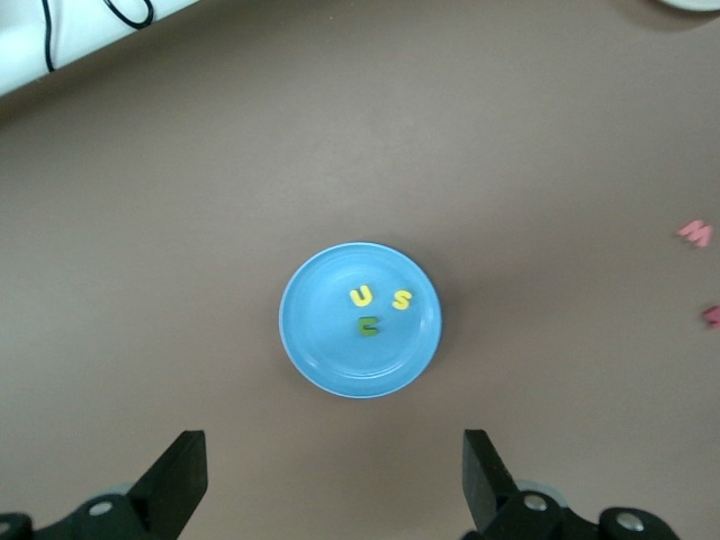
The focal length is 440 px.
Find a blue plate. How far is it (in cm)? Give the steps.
Location: (361, 320)
Endpoints: (279, 320), (440, 320)
Size in pixels = 440 - 279 = 161 px
Physical size: about 19.8 cm
Depth = focal length * physical size / size in pixels = 440 * 19.8 / 161 = 54.1 cm
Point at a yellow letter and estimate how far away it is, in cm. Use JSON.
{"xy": [403, 297], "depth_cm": 54.1}
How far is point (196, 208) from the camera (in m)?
0.541
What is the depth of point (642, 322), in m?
0.547
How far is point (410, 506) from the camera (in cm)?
59.9
